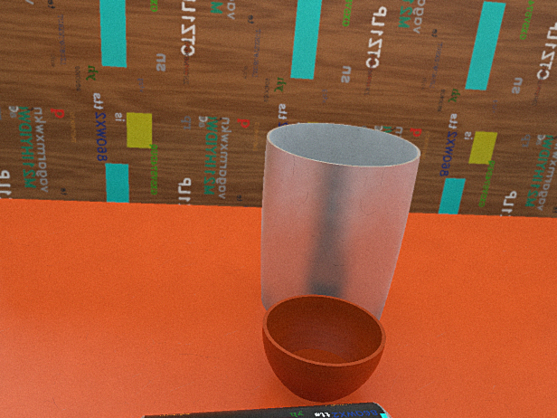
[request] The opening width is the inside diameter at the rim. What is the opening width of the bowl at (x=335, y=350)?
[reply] 3.0 in
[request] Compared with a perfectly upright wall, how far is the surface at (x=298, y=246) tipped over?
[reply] 2 deg
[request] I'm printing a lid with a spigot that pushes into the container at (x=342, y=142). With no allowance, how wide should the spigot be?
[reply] 4.4 in
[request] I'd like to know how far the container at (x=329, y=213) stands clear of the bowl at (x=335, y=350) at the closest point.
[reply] 0.3 in
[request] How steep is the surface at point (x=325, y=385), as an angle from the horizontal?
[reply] 74 deg
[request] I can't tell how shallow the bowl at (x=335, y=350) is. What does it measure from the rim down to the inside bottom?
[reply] 1.4 in
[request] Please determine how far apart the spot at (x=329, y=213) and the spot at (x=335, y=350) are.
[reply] 3.9 in
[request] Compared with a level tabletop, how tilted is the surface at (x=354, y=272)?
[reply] 87 deg
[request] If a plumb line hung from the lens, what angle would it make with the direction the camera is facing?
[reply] 68 deg
